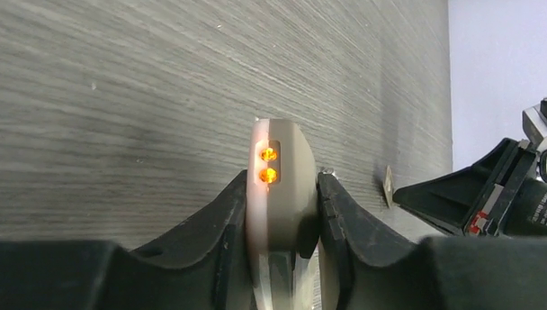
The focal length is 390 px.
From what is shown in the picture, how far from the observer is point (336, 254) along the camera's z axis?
0.083 meters

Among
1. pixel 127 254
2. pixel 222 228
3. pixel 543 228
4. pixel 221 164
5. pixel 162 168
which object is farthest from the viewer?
pixel 543 228

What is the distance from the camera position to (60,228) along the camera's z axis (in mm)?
131

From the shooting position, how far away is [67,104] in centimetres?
13.3

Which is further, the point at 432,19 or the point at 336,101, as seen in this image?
the point at 432,19

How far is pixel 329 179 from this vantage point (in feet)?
0.449

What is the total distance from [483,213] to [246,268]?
0.897 feet

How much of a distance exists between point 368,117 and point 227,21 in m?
0.196

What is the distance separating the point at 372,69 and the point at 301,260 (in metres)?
0.294

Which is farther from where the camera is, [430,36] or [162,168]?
[430,36]

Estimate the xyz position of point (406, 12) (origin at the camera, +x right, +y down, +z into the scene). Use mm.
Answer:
(172, -184, 485)

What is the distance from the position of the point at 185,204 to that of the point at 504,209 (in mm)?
266

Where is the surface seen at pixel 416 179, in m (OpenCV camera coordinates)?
(0.180, 0.031, 0.482)

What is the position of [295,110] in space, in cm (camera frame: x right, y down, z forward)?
(1.5, -2.9, 25.3)

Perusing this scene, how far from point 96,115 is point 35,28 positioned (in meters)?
0.034

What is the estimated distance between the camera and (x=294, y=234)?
111mm

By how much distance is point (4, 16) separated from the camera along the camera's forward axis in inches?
4.67

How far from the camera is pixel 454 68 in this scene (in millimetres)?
733

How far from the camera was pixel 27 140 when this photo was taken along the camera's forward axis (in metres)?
0.123

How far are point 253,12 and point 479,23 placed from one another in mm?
672

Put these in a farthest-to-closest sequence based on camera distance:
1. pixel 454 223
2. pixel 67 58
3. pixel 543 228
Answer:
pixel 454 223 → pixel 543 228 → pixel 67 58

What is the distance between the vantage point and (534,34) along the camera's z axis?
66.5cm

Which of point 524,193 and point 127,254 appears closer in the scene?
point 127,254
